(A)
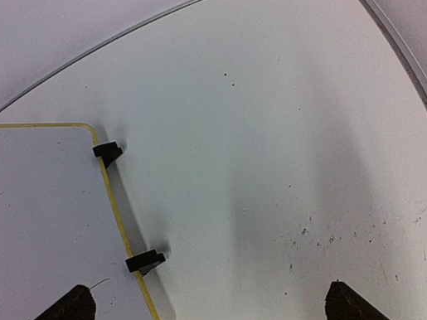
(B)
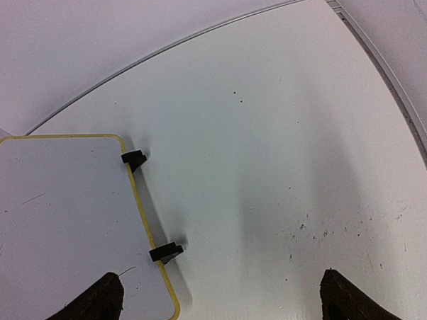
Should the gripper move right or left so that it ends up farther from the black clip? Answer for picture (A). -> right
